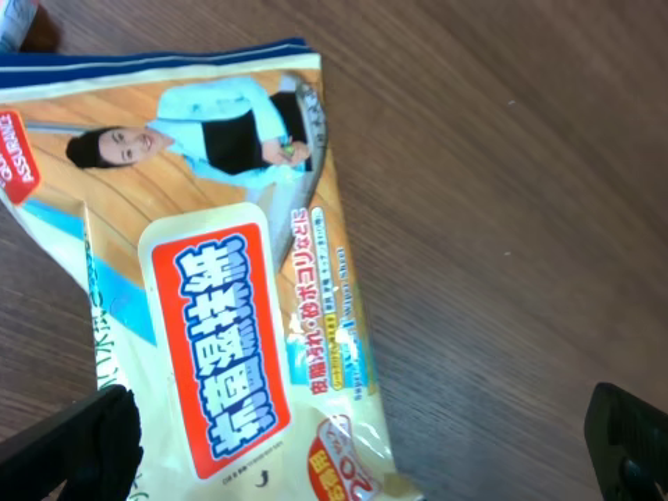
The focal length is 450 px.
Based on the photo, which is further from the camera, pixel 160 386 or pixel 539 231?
pixel 539 231

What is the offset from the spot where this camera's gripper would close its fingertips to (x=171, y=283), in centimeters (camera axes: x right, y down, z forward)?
(-5.7, -2.3, 5.2)

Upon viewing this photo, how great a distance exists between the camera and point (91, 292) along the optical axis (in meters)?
0.133

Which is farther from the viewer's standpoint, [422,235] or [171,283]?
[422,235]

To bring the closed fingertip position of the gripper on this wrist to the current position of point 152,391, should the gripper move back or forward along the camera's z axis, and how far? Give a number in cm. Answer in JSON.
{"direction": "forward", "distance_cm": 5.0}

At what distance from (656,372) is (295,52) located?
0.316 m

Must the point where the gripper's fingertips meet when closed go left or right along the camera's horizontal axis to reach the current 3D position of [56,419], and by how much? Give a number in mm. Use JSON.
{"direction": "left", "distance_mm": 53}

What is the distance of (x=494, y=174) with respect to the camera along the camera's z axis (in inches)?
9.59

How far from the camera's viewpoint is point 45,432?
0.247ft

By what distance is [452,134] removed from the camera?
23.3 centimetres

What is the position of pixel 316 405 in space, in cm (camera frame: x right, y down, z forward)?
(-0.7, 6.5, 18.9)

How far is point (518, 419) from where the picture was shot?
0.845 feet

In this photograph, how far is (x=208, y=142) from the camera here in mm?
153

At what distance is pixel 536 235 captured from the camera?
256mm

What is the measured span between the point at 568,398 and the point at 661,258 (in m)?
0.122

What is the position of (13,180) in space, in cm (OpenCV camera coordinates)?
(-9.1, -2.0, 13.3)

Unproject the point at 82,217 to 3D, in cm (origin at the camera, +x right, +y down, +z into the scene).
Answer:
(-7.1, -0.9, 13.2)

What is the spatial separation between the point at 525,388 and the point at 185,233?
21.3 cm

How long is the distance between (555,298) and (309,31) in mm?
202

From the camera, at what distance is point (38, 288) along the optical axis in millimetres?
173

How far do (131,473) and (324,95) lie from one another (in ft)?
0.545

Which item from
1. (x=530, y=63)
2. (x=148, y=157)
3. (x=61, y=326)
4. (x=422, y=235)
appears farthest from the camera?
(x=530, y=63)

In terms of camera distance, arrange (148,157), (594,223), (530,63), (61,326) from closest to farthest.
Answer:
(148,157), (61,326), (530,63), (594,223)

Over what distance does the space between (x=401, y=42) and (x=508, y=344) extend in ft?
0.567

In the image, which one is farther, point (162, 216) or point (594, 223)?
point (594, 223)

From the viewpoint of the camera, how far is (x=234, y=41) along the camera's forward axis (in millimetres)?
193

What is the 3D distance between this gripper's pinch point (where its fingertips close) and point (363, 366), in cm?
10.6
